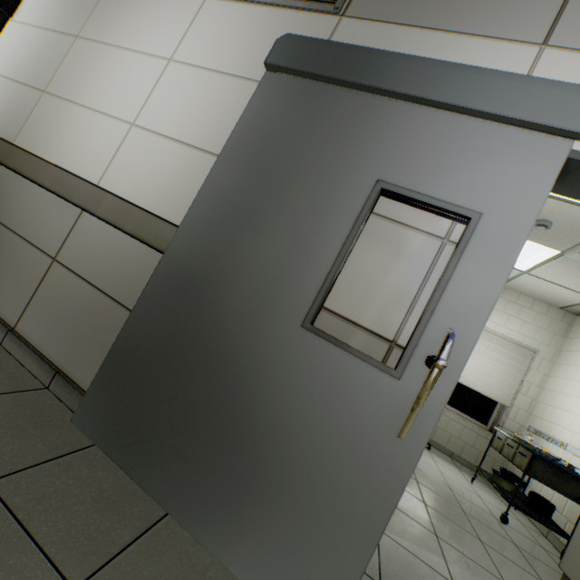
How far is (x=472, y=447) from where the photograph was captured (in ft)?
17.1

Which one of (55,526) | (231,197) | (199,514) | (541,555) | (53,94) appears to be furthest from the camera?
(541,555)

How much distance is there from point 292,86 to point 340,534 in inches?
80.0

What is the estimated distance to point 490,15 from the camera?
1.40 metres

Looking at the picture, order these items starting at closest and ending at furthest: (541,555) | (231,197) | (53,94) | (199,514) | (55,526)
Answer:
(55,526), (199,514), (231,197), (53,94), (541,555)

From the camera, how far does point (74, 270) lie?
1.78 metres

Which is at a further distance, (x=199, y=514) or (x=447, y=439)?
(x=447, y=439)

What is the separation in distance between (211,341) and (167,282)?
405 mm

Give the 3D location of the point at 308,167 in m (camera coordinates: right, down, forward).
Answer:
(0.09, -0.60, 1.41)

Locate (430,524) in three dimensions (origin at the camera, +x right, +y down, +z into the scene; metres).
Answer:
(1.17, 1.94, 2.40)

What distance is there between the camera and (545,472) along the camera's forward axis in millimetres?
3273

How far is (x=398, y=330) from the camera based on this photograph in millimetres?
1231

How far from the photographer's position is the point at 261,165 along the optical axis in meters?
1.48

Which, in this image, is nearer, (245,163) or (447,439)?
(245,163)

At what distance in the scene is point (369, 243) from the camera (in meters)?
1.34

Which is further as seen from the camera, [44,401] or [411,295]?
[44,401]

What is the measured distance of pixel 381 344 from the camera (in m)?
1.24

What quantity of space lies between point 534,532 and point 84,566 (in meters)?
4.98

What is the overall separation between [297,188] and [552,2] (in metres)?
1.44

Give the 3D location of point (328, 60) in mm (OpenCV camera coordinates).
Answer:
(191, -1139, 1438)

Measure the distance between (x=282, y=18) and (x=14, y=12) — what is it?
259cm

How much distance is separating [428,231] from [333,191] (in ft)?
1.51

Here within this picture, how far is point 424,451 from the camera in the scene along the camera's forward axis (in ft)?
15.3
